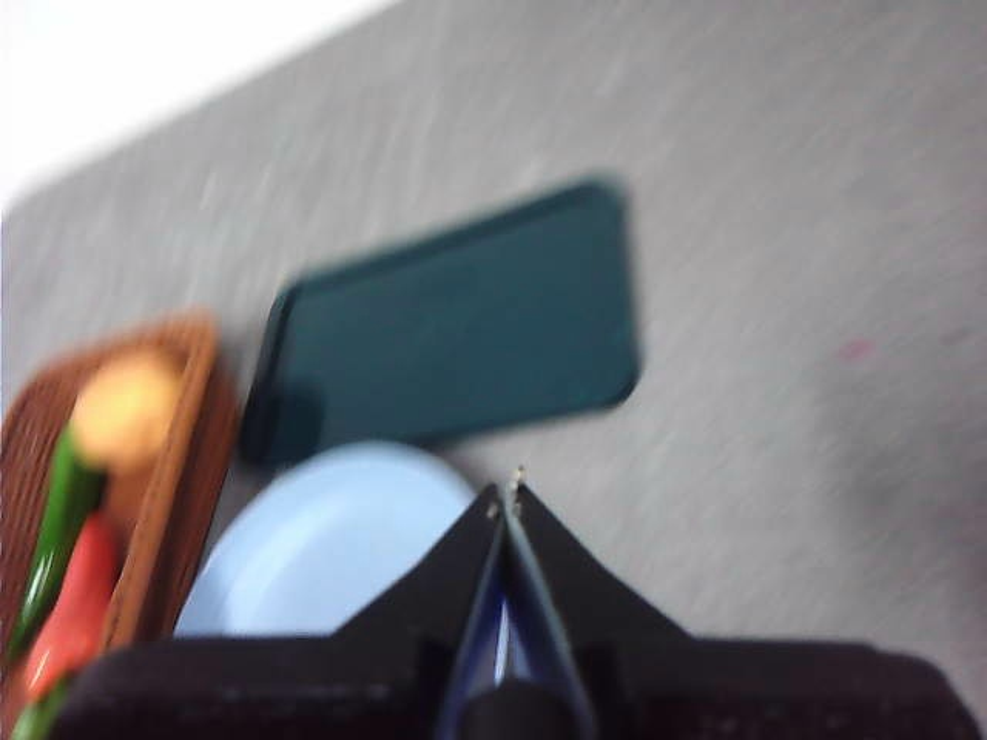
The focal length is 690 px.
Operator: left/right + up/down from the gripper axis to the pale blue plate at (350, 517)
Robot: Move 3.4in left and 5.6in down.
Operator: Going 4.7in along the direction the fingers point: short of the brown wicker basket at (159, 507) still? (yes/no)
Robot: Yes
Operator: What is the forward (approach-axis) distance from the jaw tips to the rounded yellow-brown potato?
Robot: It's 11.2in.
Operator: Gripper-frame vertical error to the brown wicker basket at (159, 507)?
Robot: It's 5.3in down.
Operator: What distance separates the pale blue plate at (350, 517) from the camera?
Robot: Looks like 15.0in.
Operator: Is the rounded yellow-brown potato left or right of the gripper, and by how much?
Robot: Best guess: 9.1in left.
